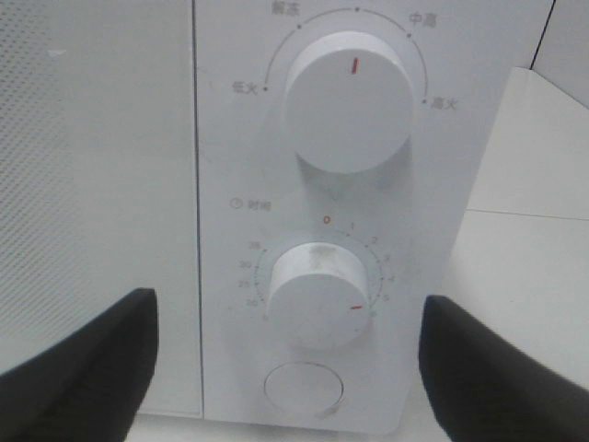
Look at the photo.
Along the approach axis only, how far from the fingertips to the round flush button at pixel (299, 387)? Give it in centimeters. 6.1 cm
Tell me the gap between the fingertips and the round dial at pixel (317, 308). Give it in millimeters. 42 mm
